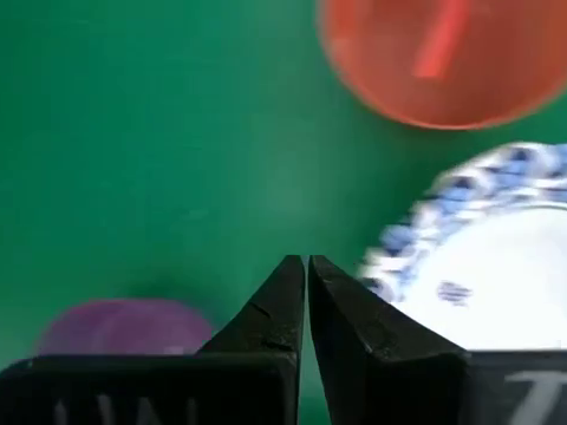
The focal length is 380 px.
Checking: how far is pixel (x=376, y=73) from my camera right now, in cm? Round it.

22 centimetres.

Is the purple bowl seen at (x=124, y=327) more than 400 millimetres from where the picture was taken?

No.

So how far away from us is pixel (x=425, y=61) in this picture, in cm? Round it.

22 centimetres.

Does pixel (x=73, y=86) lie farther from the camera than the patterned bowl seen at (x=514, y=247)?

Yes.

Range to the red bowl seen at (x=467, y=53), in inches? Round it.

8 inches.

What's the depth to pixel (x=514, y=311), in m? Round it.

0.20 metres.

